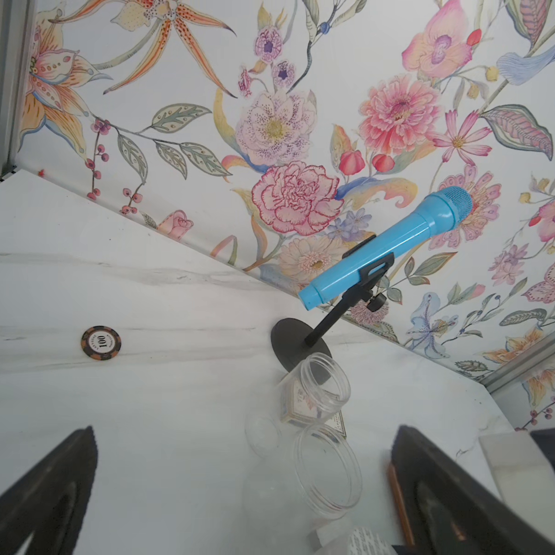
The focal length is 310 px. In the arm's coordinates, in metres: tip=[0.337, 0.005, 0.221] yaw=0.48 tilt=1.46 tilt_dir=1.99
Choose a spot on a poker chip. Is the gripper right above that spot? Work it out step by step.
Poker chip: pixel (100, 340)
Spot straight below the gripper: below the image
Error right in the image ≈ -0.060 m
Error up in the image ≈ 0.189 m
Image right, in the arm's axes = (cos(yaw), sin(yaw)) = (cos(0.48), sin(0.48)) = (0.887, 0.462)
Image up, in the arm's axes = (-sin(yaw), cos(yaw)) = (-0.462, 0.887)
Move = error right × image right + error up × image up = -0.060 × (0.887, 0.462) + 0.189 × (-0.462, 0.887) = (-0.141, 0.140) m
Target = tip + move = (0.337, 0.005) + (-0.141, 0.140) = (0.196, 0.145) m
Distance to move = √((-0.141)² + 0.140²) = 0.199 m
Lined up (within 0.02 m)? 0.199 ≥ 0.02, so no
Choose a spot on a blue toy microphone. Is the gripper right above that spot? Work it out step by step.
Blue toy microphone: pixel (353, 276)
Spot straight below the gripper: below the image
Error right in the image ≈ 0.170 m
Error up in the image ≈ 0.252 m
Image right, in the arm's axes = (cos(yaw), sin(yaw)) = (cos(0.48), sin(0.48)) = (0.887, 0.462)
Image up, in the arm's axes = (-sin(yaw), cos(yaw)) = (-0.462, 0.887)
Move = error right × image right + error up × image up = 0.170 × (0.887, 0.462) + 0.252 × (-0.462, 0.887) = (0.034, 0.302) m
Target = tip + move = (0.337, 0.005) + (0.034, 0.302) = (0.371, 0.307) m
Distance to move = √(0.034² + 0.302²) = 0.304 m
Lined up (within 0.02 m)? 0.304 ≥ 0.02, so no
